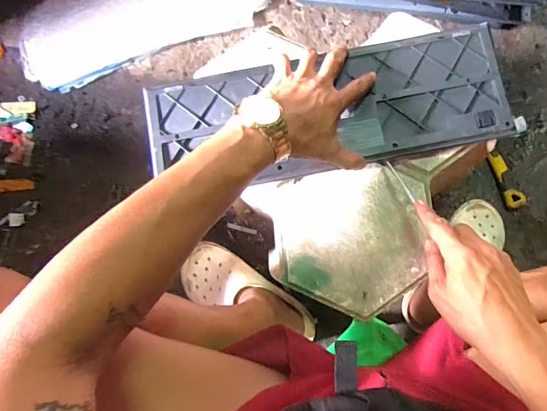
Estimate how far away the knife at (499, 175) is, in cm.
73.5
